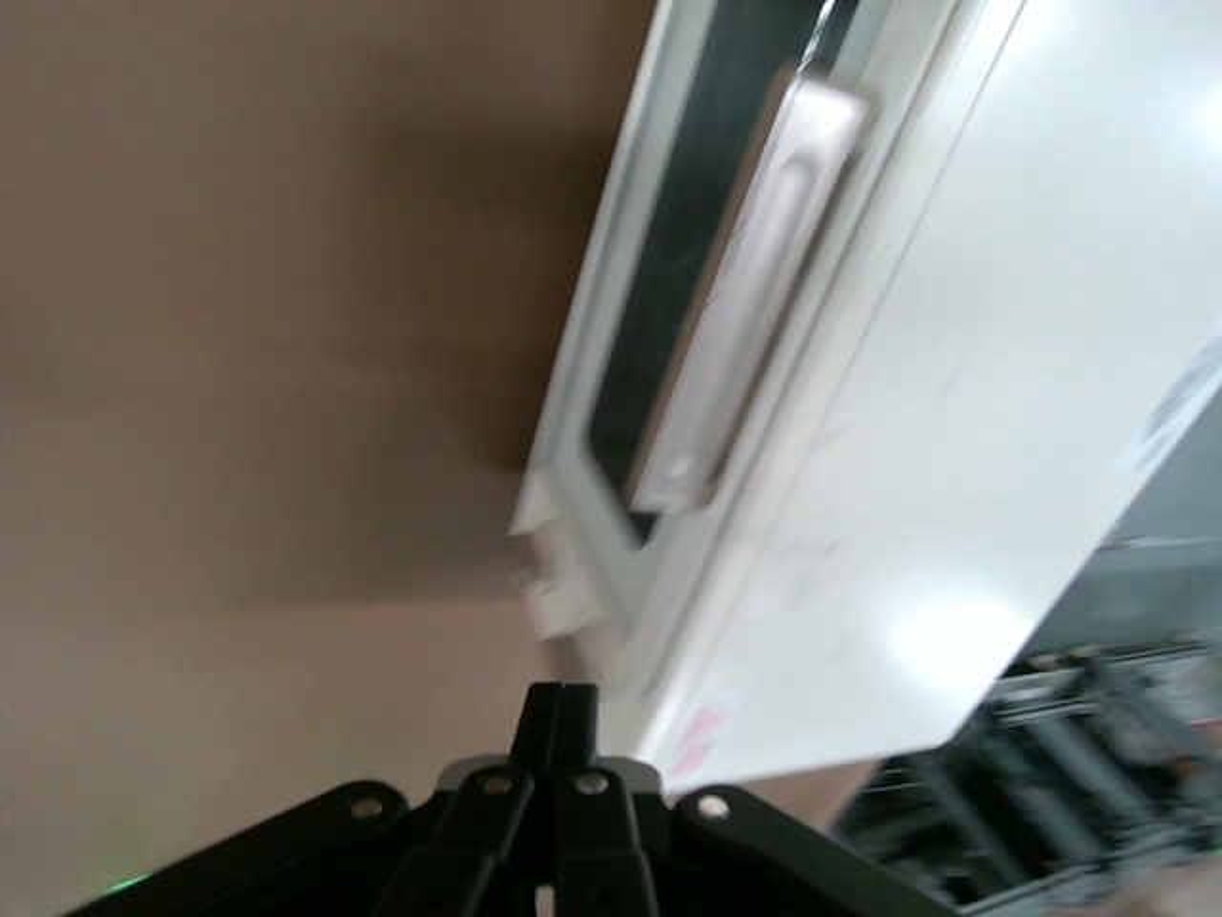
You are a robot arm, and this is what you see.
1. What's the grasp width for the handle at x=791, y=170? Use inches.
approximately 1.0 inches
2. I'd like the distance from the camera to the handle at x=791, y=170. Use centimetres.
approximately 18.9 centimetres
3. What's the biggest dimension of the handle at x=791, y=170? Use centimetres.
approximately 13.2 centimetres
